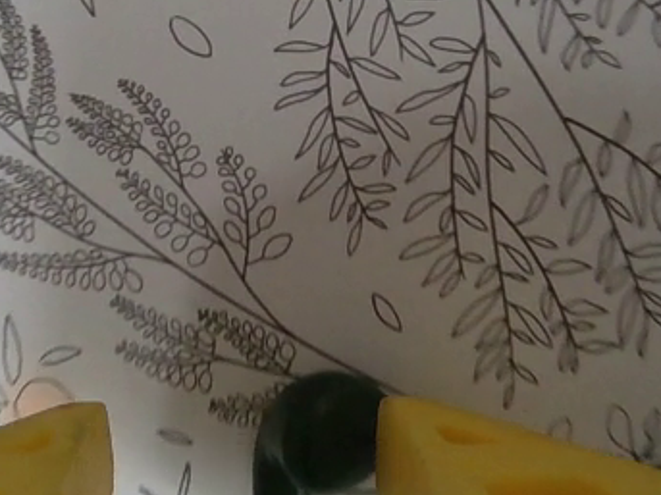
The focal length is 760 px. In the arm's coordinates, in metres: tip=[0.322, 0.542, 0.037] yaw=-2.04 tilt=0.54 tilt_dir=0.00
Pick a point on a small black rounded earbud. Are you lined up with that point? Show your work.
Small black rounded earbud: at (317, 428)
Spot straight below the gripper: (261, 412)
Offset right in the image ≈ 0.008 m
Offset up in the image ≈ 0.000 m
Image right, in the arm's axes = (cos(yaw), sin(yaw)) = (cos(-2.04), sin(-2.04)) = (-0.452, -0.892)
Image up, in the arm's axes = (-sin(yaw), cos(yaw)) = (0.892, -0.452)
Move = offset right × image right + offset up × image up = 0.008 × (-0.452, -0.892) + 0.000 × (0.892, -0.452) = (-0.004, -0.007) m
New position = tip + move = (0.322, 0.542) + (-0.004, -0.007) = (0.318, 0.535) m
Length of the move = √((-0.004)² + (-0.007)²) = 0.008 m
Lined up (within 0.02 m)? 0.008 < 0.02, so yes
